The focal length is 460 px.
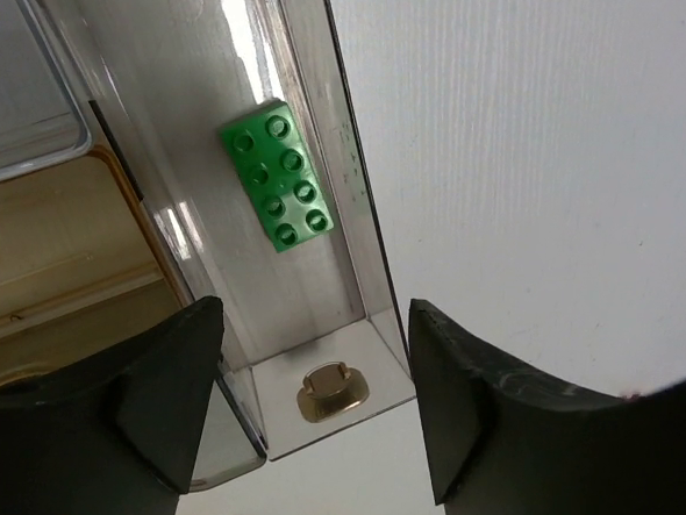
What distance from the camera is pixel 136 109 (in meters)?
0.186

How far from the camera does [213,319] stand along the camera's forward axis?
140 millimetres

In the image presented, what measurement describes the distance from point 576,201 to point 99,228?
0.273 metres

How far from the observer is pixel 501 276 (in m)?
0.298

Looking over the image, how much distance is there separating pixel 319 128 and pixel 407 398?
0.445 ft

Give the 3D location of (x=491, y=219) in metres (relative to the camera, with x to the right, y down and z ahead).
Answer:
(0.088, -0.023, 0.275)

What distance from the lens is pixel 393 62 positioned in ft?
0.704

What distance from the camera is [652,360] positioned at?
40.2 centimetres

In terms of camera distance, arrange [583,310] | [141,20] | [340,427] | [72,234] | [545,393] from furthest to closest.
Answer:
[583,310]
[340,427]
[72,234]
[141,20]
[545,393]

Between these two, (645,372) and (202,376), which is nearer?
(202,376)

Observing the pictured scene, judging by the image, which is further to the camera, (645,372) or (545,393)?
(645,372)

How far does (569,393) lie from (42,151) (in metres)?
0.142

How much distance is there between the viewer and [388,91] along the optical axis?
0.220 metres

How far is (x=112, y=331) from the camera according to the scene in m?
0.209

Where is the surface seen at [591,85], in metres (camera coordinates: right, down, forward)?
(0.139, -0.096, 0.257)

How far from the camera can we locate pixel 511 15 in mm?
224

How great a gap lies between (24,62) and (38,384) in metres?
0.148

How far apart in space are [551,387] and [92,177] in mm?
191

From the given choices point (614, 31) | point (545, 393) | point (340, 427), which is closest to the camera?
point (545, 393)

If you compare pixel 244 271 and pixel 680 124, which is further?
pixel 680 124

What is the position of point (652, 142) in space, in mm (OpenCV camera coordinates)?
(195, -72, 290)

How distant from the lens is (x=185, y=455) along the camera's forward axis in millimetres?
114

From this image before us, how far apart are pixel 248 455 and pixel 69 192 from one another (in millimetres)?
141
